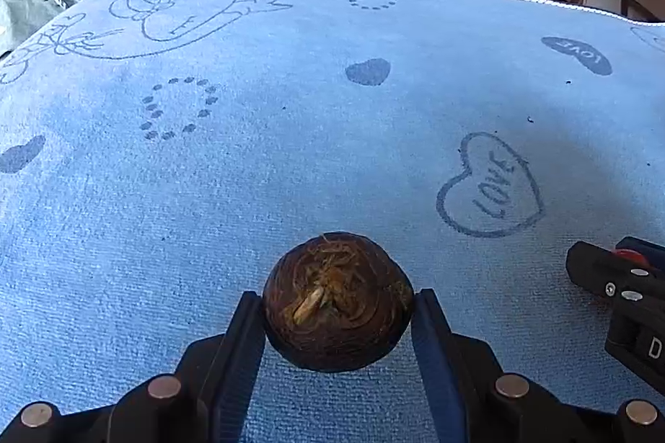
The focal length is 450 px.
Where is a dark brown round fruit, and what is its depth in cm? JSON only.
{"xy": [336, 300], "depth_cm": 10.7}
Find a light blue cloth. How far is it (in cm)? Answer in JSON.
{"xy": [128, 176], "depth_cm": 21.1}
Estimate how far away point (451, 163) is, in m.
0.233
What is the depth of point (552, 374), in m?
0.145
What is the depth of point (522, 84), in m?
0.301
